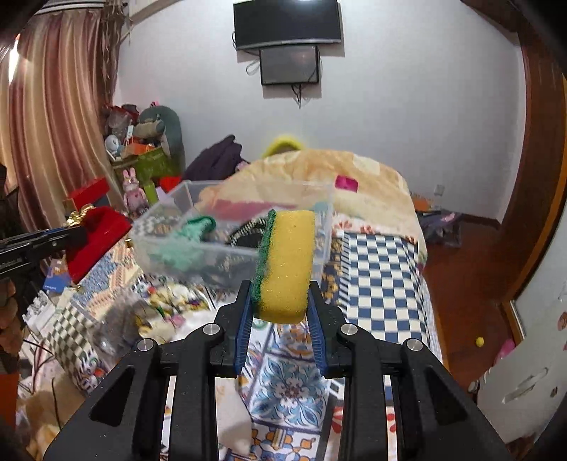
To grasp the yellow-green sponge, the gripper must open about 2.9 centimeters.
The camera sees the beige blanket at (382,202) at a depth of 66.8 centimeters.
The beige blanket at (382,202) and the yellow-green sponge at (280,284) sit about 67.3 centimeters from each other.
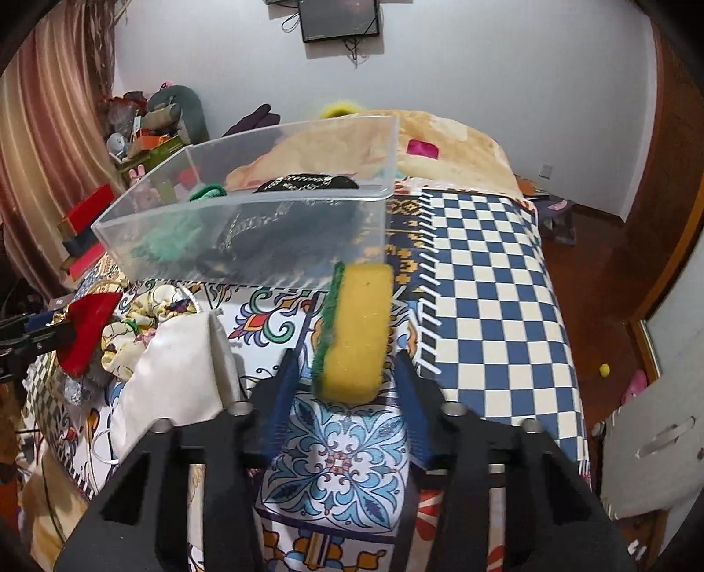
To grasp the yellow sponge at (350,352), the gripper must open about 2.9 centimeters.
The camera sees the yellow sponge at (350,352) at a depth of 11.0 centimeters.
